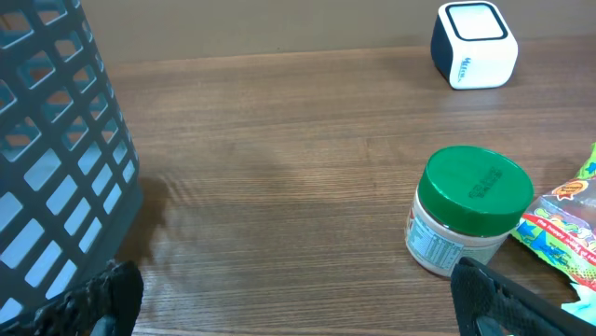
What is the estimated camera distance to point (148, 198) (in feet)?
1.07

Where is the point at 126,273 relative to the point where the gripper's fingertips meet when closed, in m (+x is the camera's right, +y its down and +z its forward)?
(-0.049, -0.004, -0.009)

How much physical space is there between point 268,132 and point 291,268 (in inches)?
7.81

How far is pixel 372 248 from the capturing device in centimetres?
26.3

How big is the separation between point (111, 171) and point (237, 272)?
0.442 ft

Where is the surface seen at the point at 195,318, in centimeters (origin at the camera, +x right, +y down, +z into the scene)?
(-7.9, 11.4, 22.9)

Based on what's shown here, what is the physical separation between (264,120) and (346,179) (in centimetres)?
15.7

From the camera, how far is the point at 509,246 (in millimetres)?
254

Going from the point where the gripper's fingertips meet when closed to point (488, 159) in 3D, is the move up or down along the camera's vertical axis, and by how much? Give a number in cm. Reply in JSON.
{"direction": "up", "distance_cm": 4.1}

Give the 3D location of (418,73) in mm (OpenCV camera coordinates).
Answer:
(195, -155, 490)

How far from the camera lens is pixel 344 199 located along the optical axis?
30.6 centimetres

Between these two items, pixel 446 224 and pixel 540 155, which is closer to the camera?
pixel 446 224

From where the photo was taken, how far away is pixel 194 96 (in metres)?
0.48

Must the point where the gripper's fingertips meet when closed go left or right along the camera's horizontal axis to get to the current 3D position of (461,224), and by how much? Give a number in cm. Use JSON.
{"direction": "right", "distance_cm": 10.5}

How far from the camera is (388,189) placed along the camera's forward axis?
12.26 inches

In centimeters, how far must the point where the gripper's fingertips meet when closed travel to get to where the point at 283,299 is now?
15.6

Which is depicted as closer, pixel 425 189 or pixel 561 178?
pixel 425 189

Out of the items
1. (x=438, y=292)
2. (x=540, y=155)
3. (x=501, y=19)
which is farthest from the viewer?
(x=501, y=19)

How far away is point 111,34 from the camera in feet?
1.86

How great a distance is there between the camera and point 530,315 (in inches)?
2.52

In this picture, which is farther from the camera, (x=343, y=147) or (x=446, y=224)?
(x=343, y=147)

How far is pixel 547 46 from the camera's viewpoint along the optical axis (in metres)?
0.53

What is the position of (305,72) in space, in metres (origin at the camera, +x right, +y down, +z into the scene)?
(0.012, -0.165, 0.520)

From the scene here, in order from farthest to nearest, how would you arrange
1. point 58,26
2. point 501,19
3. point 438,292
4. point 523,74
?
point 523,74 → point 501,19 → point 438,292 → point 58,26

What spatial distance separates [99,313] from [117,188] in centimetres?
22.1

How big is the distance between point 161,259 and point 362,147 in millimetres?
246
